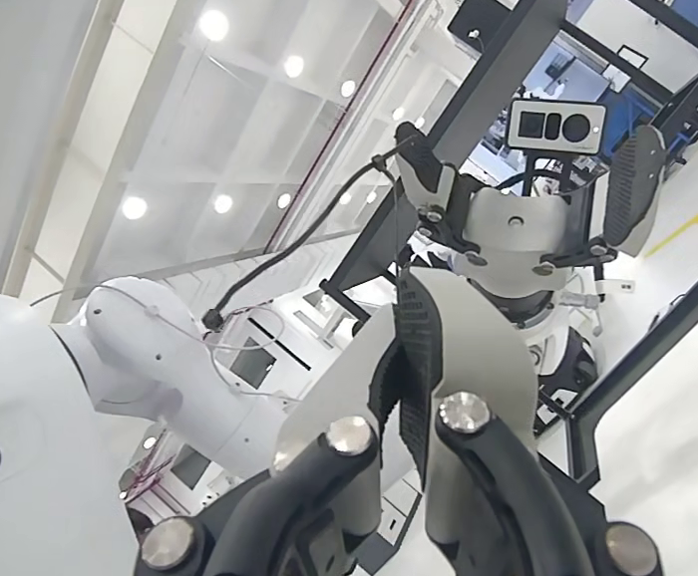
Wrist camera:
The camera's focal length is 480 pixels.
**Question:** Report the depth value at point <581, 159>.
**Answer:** 32.0 centimeters

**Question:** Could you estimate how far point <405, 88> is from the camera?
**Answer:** 495.7 centimeters

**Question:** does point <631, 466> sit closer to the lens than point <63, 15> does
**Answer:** yes

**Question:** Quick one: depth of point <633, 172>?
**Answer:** 20.2 centimeters

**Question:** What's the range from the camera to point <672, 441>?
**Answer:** 38.6 centimeters

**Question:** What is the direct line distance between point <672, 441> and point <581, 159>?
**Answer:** 26.3 centimeters

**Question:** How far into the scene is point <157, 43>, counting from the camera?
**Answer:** 269.7 centimeters

